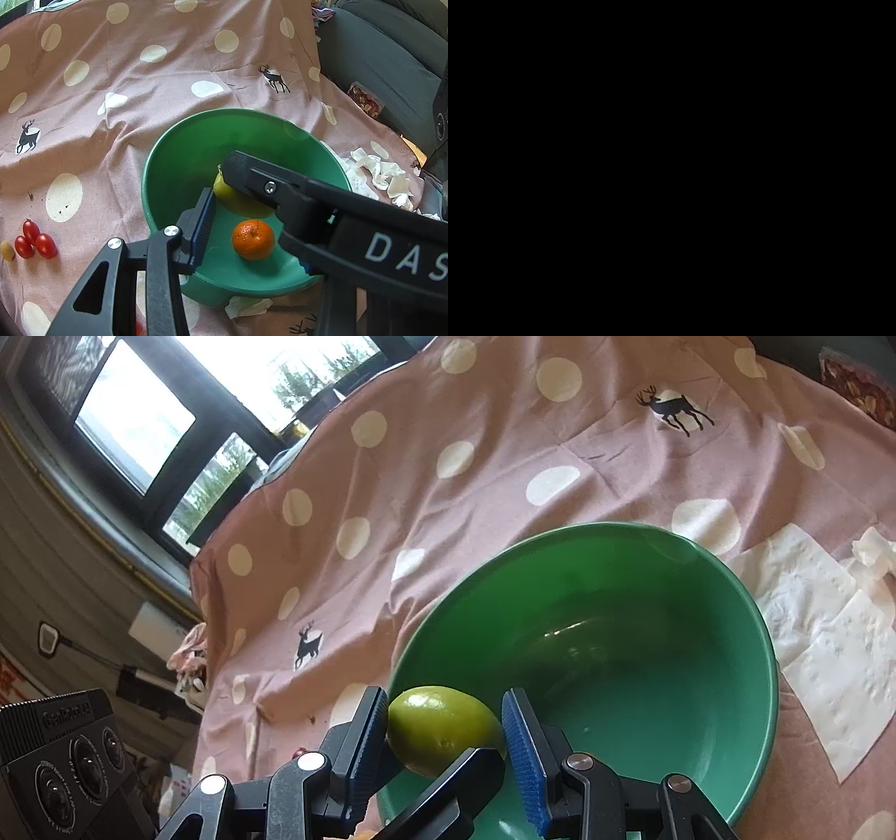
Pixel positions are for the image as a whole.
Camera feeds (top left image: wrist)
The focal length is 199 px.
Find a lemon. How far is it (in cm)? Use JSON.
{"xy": [233, 200], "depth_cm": 10.8}
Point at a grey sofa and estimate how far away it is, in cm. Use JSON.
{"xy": [381, 39], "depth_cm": 56.5}
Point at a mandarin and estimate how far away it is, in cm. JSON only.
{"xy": [253, 239], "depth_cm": 16.7}
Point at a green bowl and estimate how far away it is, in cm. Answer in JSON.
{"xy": [175, 165], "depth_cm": 20.3}
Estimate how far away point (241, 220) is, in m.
0.21
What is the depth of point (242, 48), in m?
0.49
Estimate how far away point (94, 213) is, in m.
0.16
